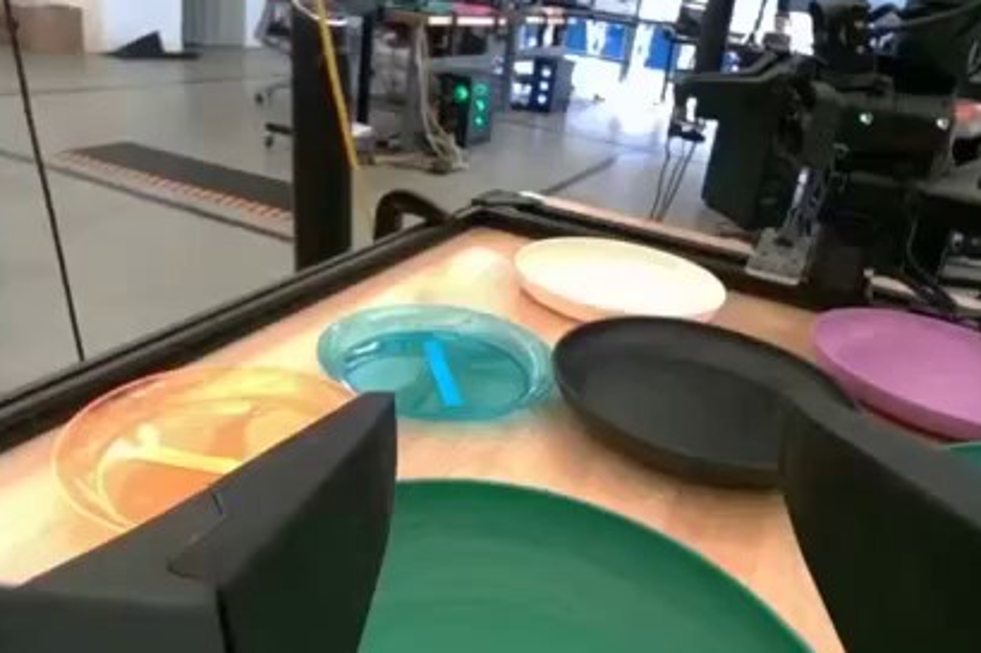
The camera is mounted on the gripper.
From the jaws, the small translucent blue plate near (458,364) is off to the left as seen in the photo.
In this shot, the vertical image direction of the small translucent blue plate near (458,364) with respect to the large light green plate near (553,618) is up.
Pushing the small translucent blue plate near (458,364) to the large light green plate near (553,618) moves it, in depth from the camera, closer
